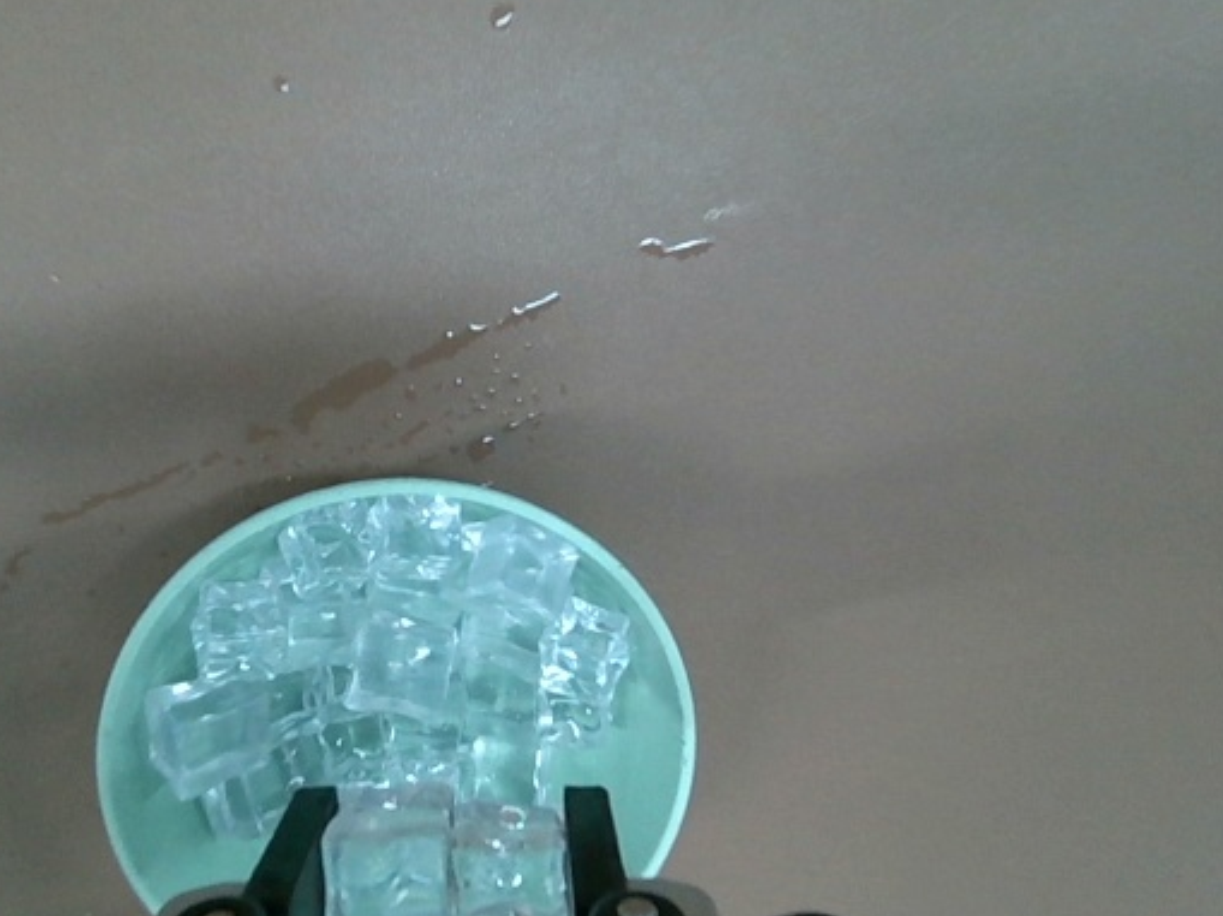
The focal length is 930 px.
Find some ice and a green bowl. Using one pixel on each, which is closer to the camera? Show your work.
Ice: pixel (385, 854), depth ≈ 14.4 cm
Green bowl: pixel (171, 854), depth ≈ 22.0 cm
Comparison: 14.4 < 22.0
Closer to the camera: ice
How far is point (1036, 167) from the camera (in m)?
0.249
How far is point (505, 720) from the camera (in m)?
0.237
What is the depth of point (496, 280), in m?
0.240
